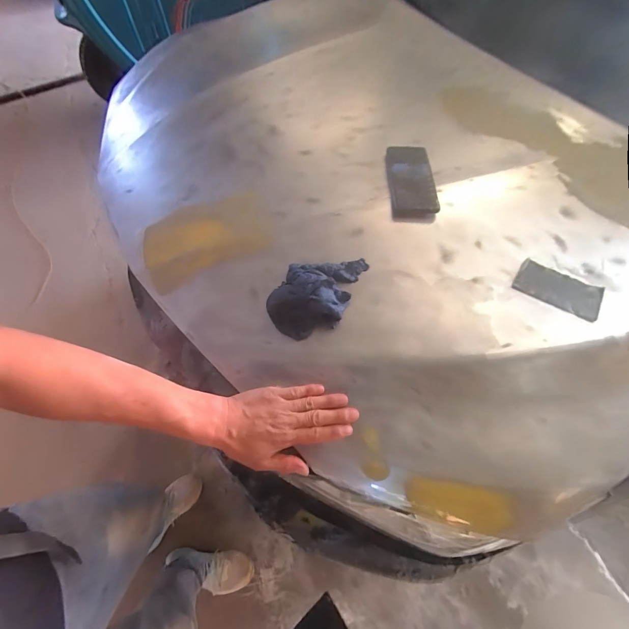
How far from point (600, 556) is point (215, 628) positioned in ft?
4.641

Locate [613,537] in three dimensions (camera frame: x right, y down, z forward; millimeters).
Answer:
(1168, 872, 1254)

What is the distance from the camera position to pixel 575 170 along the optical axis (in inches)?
24.97

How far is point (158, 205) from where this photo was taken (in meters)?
0.634

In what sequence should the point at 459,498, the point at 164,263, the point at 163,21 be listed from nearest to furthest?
the point at 459,498 < the point at 164,263 < the point at 163,21

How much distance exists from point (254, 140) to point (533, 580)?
1628 millimetres

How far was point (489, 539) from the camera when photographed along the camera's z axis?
0.559 m

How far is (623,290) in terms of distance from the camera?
50.4 centimetres

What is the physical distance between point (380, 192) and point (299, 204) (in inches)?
5.85

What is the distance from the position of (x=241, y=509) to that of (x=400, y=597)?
632 millimetres

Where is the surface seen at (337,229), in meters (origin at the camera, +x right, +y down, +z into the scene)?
(0.039, -0.145, 0.545)

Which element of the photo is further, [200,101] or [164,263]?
[200,101]

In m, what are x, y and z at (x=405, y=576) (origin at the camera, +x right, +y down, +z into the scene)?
(0.184, 0.530, 0.649)

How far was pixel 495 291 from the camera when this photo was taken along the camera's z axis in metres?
0.494

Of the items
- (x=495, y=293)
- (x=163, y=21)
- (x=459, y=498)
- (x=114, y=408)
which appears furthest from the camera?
(x=163, y=21)

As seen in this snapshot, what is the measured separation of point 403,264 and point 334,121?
0.402 metres

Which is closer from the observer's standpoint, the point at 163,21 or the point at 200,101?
the point at 200,101

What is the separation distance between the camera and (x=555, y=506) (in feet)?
1.306

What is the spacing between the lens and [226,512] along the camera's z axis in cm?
123.2

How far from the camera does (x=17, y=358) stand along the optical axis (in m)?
0.315

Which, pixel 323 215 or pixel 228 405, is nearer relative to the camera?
pixel 228 405

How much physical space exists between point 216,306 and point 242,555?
3.485ft

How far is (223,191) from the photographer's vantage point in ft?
1.952
